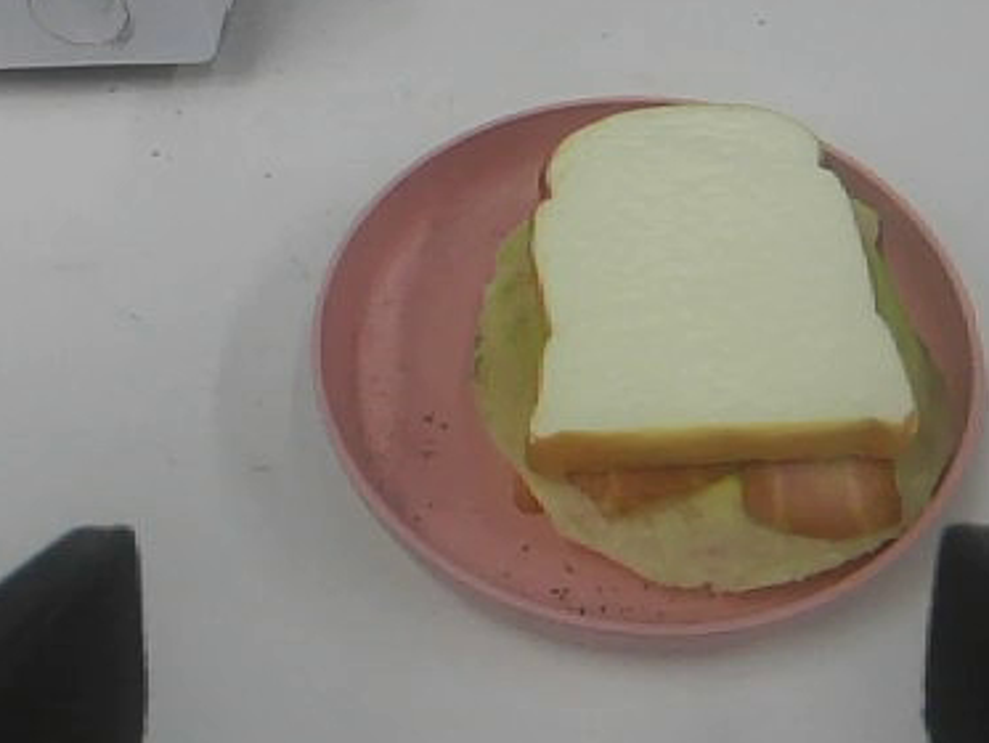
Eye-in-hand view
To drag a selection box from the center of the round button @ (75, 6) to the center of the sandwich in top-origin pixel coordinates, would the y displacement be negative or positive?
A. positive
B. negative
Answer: A. positive
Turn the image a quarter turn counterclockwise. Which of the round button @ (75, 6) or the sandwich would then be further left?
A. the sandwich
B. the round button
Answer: B. the round button
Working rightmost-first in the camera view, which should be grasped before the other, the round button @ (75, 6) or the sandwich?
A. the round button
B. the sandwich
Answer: B. the sandwich
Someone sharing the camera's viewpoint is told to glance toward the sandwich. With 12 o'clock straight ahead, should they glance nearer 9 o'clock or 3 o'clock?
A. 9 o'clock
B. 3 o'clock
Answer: B. 3 o'clock
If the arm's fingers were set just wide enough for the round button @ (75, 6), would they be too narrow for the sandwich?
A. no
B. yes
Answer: B. yes
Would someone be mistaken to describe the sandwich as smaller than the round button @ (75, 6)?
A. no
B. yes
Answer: B. yes
